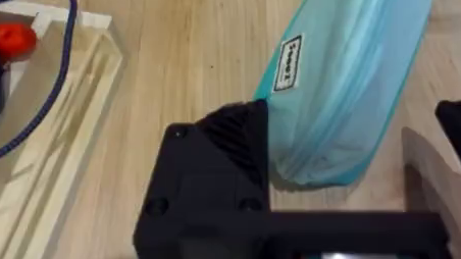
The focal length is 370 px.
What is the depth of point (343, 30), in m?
0.167
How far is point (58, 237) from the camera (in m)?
0.202
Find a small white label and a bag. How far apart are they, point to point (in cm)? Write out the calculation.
Small white label: pixel (287, 76), depth: about 20.3 cm
Bag: pixel (335, 76), depth: about 15.7 cm
Offset across the image: about 1.8 cm
Depth offset = 20.3 - 15.7 = 4.6 cm
Distance = sqrt(offset across the image^2 + depth offset^2) = sqrt(1.8^2 + 4.6^2) = 4.9 cm
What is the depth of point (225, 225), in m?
0.095
